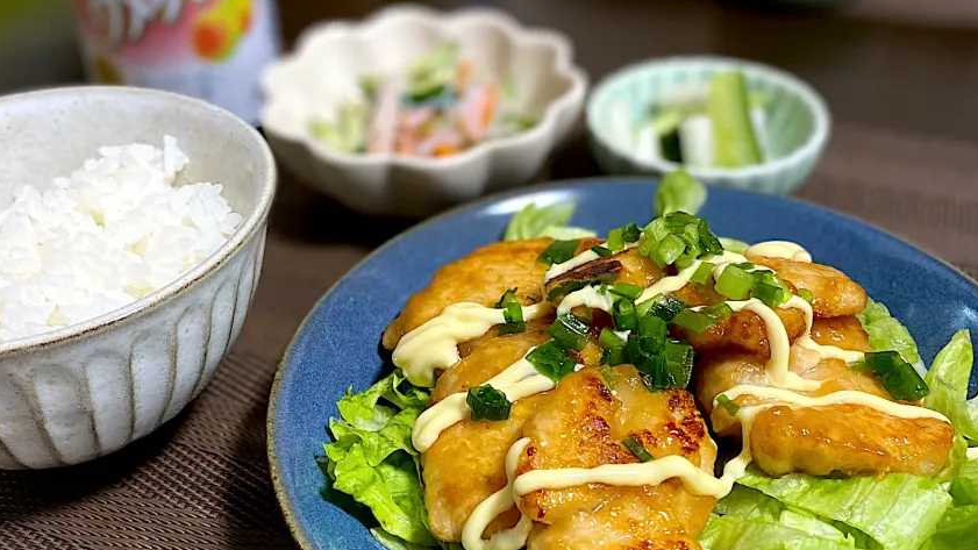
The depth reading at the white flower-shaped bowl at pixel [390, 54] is 60.3 cm.
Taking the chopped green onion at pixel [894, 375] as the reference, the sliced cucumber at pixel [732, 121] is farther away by 11.9 cm.
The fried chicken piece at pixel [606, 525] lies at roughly 38.5 cm from the camera.
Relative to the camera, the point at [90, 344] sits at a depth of 39.7 cm.
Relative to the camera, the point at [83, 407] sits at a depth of 41.2 cm.
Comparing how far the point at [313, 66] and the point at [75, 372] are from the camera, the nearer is the point at [75, 372].
